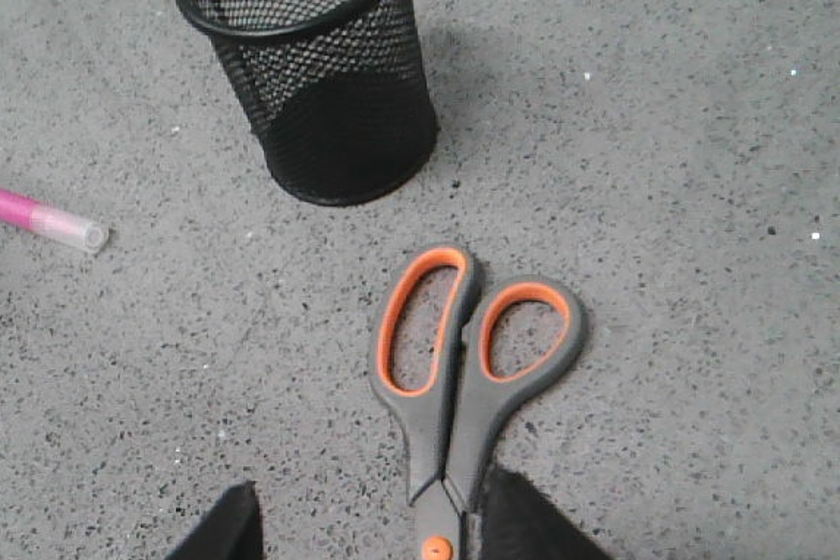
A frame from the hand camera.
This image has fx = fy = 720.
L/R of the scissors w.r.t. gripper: Right.
